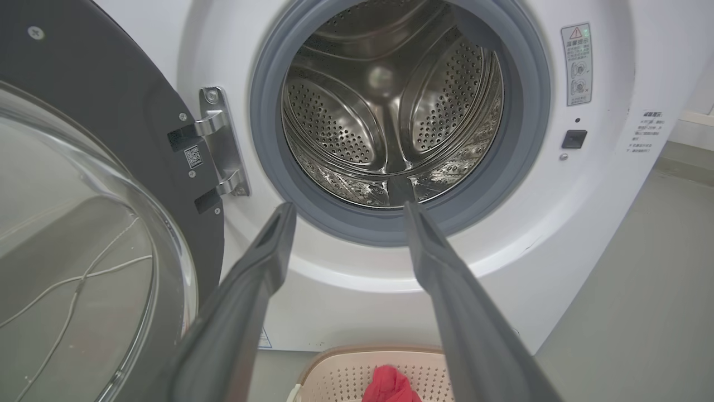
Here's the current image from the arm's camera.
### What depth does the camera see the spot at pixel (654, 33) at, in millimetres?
Approximately 233 millimetres.

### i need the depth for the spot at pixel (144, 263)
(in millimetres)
Approximately 233 millimetres.

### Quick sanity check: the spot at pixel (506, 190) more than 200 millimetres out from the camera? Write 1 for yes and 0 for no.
1

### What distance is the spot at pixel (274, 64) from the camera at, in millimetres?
Approximately 285 millimetres.

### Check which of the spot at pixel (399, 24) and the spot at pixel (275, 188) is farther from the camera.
The spot at pixel (399, 24).

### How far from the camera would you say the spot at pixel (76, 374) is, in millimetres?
Approximately 222 millimetres.

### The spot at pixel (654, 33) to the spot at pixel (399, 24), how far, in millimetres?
Approximately 442 millimetres.

